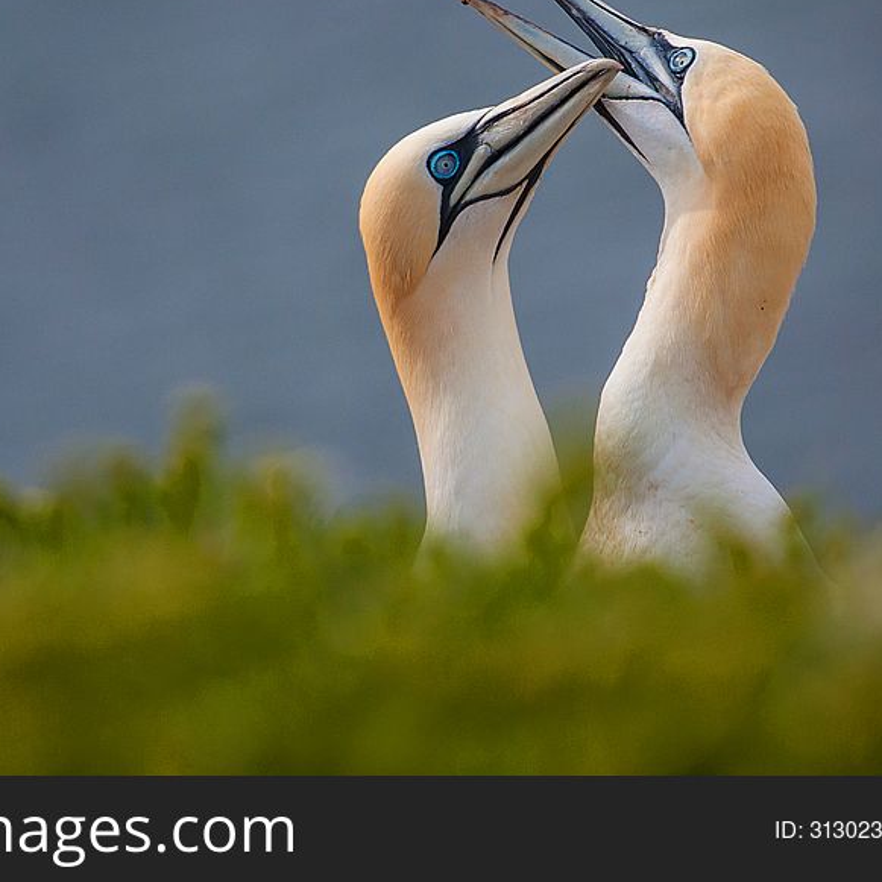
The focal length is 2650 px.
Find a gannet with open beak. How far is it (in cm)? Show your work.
Position in the image: (694, 280)
Endpoints: (671, 34), (703, 562)
Size in pixels = √((703 - 671)² + (562 - 34)²) = 529 px
True size ≈ 29.0 cm
Depth = focal length × true size / size in pixels = 2650 × 29.0 / 529 = 145.3 cm
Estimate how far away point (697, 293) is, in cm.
145.4
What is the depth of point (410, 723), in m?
0.86
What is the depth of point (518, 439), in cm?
143.9
